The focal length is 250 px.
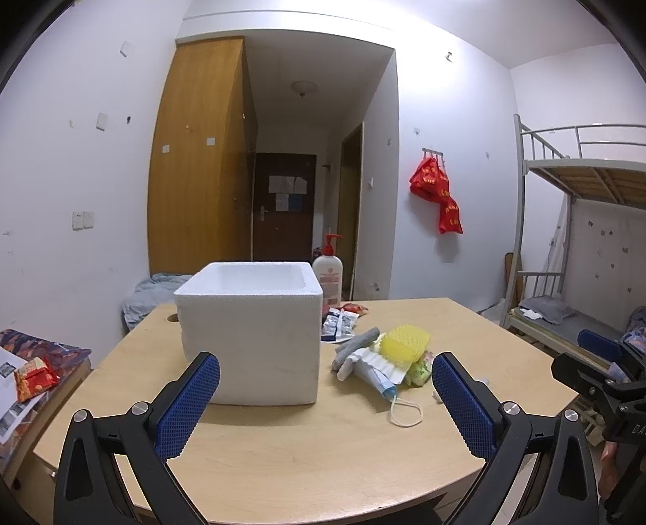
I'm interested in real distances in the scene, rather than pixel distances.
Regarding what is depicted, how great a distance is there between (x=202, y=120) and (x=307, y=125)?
282.2 centimetres

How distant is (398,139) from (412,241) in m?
0.798

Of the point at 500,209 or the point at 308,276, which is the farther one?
the point at 500,209

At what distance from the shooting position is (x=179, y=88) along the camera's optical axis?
1373 millimetres

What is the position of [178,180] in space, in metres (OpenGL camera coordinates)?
(-1.032, 0.607, -1.538)

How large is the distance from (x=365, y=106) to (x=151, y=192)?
2.198m

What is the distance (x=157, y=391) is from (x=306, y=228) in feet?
13.515

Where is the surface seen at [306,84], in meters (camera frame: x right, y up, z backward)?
(-0.191, 2.067, -2.376)

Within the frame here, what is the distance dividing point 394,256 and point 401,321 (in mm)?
1291

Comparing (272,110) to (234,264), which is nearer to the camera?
(234,264)

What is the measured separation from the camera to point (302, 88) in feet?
8.157

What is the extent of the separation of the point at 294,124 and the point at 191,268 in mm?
3279

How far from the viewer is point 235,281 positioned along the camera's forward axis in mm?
411

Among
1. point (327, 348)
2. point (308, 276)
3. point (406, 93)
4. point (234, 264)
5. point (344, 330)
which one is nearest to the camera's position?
point (308, 276)

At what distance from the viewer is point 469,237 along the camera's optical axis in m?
1.940

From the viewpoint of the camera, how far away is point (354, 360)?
32.7cm

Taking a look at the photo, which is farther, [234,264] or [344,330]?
[344,330]

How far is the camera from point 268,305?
0.271 meters

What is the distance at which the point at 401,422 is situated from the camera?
0.264 meters

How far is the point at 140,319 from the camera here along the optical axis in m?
1.147

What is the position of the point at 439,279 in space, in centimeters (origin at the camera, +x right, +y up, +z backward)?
(96.9, -12.9, -194.6)

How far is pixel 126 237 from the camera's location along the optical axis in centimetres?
124.8

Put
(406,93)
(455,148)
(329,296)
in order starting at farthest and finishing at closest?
(455,148) > (406,93) > (329,296)
